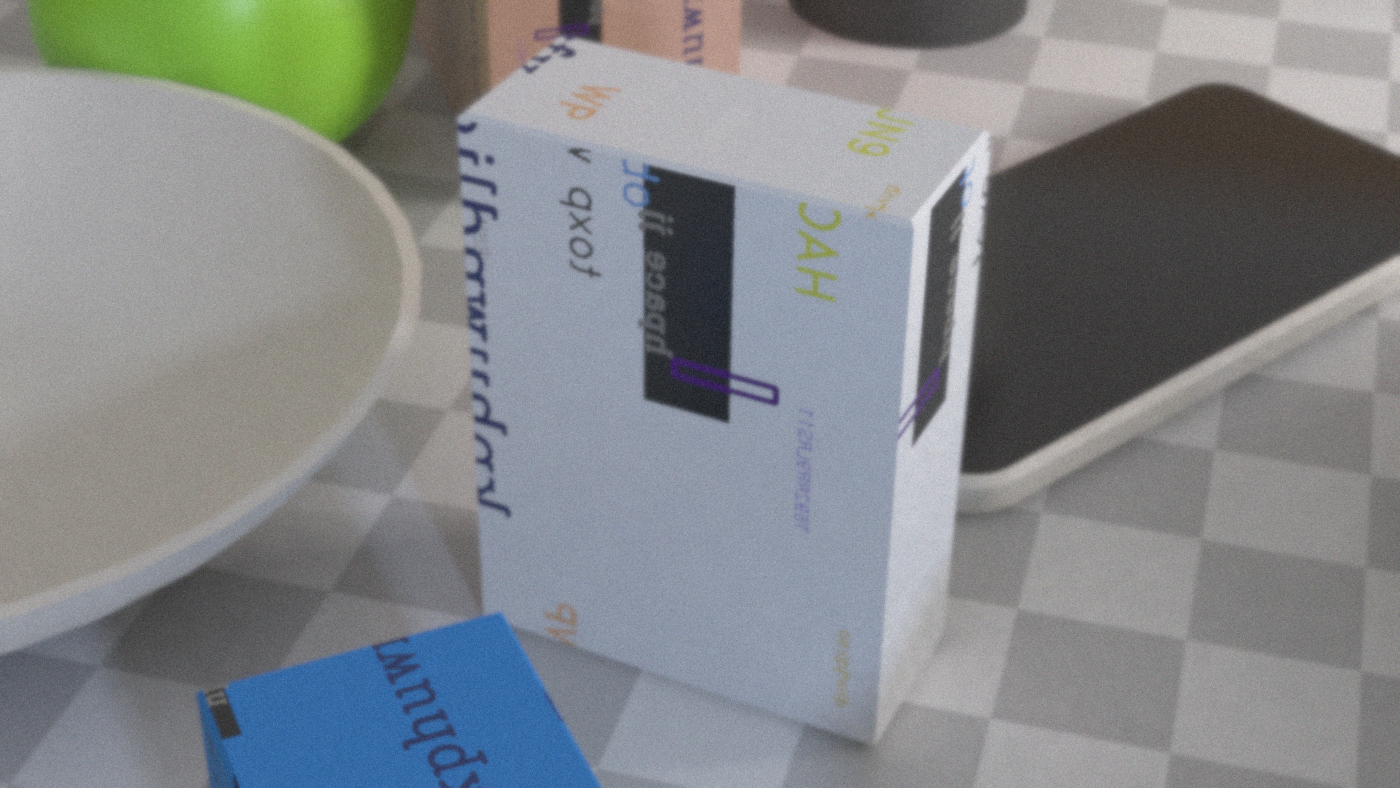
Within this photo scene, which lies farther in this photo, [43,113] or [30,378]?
[43,113]

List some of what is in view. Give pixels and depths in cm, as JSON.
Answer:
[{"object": "box", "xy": [720, 374], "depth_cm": 31.1}]

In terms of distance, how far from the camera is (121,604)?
324 mm

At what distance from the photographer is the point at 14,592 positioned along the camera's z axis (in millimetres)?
357

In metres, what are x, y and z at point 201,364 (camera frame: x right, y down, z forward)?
(-0.091, -0.005, 0.407)

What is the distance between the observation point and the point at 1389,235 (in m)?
0.45

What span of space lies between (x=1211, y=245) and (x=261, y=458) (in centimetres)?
19.2

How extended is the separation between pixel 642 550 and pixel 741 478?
0.080 ft

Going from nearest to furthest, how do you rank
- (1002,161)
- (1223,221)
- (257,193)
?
(257,193) < (1223,221) < (1002,161)

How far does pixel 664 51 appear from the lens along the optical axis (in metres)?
0.46

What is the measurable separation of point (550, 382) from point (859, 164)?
0.06 metres

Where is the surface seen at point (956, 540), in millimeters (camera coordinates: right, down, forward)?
(43, 25, 378)

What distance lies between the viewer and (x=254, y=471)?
371mm

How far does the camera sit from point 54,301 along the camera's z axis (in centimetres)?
42.6

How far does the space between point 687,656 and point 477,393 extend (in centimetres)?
5.2

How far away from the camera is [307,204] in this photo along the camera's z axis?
414mm

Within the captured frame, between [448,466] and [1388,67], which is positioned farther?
[1388,67]

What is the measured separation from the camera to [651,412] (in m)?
0.32
